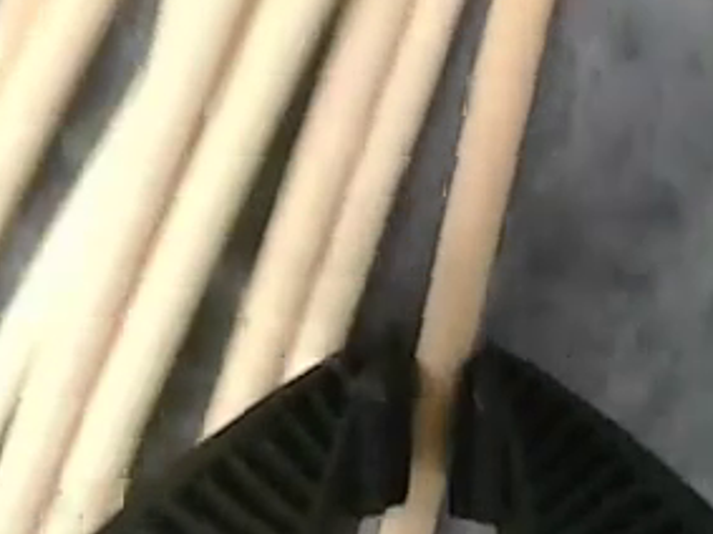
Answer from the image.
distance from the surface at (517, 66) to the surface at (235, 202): 3.2 cm.
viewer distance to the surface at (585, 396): 12.5 cm.
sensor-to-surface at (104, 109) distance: 12.3 cm.
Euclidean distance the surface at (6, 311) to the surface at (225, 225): 2.8 cm.
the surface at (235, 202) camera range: 11.9 cm.
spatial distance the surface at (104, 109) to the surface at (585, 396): 6.0 cm.
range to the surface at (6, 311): 13.1 cm.
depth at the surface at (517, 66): 11.4 cm.
